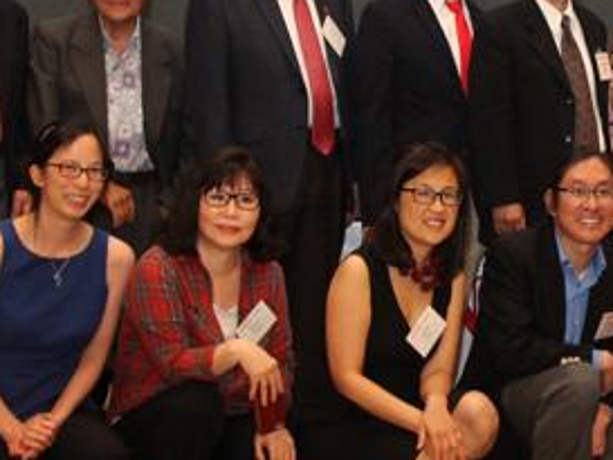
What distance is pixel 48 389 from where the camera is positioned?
3.79m

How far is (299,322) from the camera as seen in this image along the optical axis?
4.03 m

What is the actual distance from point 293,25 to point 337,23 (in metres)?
0.15

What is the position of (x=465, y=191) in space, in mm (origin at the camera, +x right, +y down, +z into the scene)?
(305, -73, 3767)

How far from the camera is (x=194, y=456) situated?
12.0 feet

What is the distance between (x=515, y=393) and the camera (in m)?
3.71

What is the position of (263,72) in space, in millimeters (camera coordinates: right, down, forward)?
(-94, -358, 4520)

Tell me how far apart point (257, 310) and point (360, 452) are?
329mm

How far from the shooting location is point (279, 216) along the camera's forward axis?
435cm

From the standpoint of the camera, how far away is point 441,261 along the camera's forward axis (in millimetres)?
3717

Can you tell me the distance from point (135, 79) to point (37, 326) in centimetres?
102

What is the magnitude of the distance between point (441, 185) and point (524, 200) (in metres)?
0.73

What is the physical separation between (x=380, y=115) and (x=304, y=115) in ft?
0.58

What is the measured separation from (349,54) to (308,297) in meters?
0.64

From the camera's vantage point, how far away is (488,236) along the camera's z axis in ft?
14.3

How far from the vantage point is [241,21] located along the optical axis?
14.9ft

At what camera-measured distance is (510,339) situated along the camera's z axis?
146 inches

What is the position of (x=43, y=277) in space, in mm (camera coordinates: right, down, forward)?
(-483, 87, 3772)
